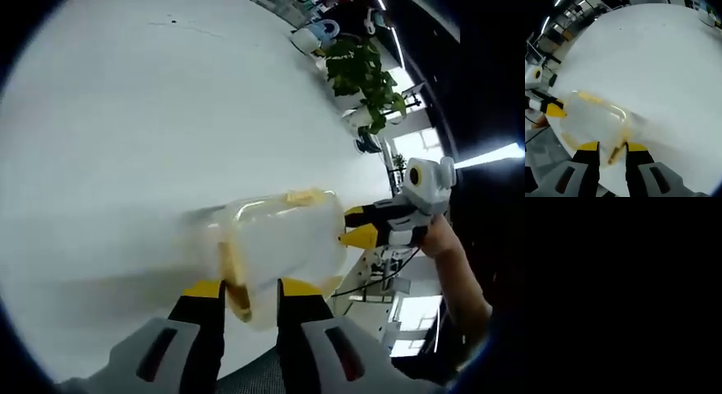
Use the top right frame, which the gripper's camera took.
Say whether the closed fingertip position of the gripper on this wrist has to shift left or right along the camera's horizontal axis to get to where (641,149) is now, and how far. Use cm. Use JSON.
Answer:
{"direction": "right", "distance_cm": 2.7}

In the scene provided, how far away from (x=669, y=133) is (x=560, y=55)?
428.4 centimetres

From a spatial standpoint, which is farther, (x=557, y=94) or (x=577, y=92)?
(x=557, y=94)

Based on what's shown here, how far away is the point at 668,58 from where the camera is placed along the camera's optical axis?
0.661 feet

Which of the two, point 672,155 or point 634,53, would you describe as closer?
point 672,155

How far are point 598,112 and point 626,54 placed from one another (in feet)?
0.675

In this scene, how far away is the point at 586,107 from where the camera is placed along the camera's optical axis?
0.845 feet

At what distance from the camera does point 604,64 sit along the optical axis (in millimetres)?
288

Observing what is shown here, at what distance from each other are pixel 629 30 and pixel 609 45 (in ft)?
0.404

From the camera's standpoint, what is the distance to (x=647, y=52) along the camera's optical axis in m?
0.235

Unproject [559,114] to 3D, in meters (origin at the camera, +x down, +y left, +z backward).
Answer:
(0.033, 0.137, -0.148)

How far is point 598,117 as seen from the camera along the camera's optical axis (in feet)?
0.754

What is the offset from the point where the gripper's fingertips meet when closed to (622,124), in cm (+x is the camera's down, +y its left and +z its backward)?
(0.3, -0.5, -7.2)

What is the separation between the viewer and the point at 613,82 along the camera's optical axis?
9.71 inches

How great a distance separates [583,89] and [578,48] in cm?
39.3

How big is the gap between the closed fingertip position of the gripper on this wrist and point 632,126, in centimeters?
6.8

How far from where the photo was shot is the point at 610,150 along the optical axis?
188 mm

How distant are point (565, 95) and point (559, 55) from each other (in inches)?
160.54

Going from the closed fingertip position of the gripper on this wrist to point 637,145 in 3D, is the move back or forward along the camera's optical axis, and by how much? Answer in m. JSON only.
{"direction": "back", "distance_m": 0.030}

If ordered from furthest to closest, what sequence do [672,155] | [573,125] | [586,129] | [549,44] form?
1. [549,44]
2. [573,125]
3. [586,129]
4. [672,155]

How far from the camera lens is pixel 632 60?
0.810 ft

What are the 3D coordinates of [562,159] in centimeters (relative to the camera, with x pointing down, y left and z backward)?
(23.7, 22.5, -20.9)

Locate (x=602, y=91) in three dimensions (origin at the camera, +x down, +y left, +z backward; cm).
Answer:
(-2.0, 6.1, -25.1)

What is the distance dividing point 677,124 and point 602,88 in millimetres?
223

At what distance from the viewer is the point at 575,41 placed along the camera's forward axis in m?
2.679

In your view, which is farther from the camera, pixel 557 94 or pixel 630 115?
pixel 557 94

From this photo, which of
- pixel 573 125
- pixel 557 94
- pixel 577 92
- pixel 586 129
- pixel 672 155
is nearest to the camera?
pixel 672 155
